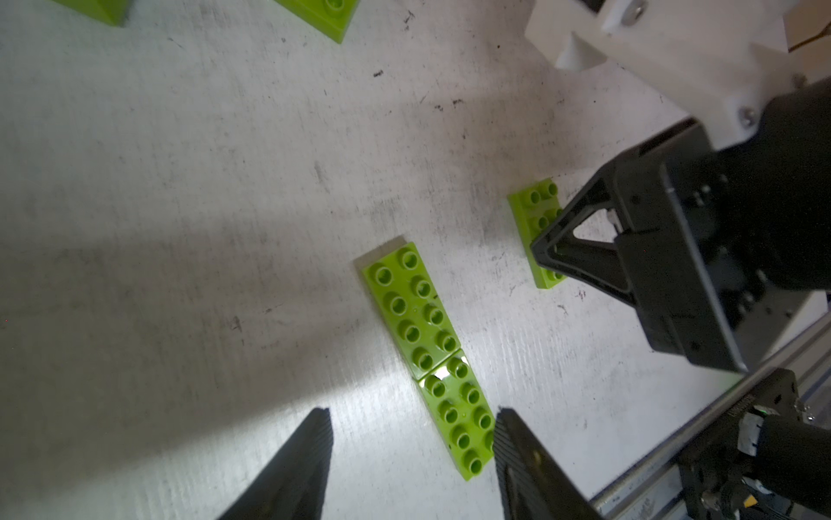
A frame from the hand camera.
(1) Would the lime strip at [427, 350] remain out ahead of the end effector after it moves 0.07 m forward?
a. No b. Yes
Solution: a
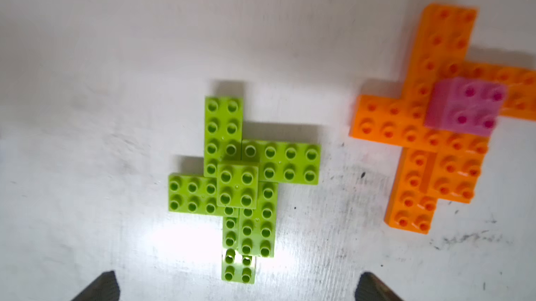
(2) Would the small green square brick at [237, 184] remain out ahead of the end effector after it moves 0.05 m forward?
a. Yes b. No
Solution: a
